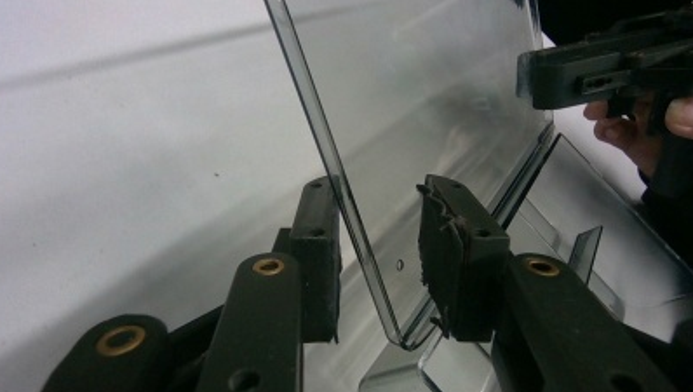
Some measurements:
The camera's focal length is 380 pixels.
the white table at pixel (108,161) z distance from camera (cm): 13.5
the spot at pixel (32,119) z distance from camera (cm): 13.0
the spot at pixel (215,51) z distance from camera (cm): 18.6
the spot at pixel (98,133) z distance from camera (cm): 13.9
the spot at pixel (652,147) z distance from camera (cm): 24.9
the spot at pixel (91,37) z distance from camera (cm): 15.7
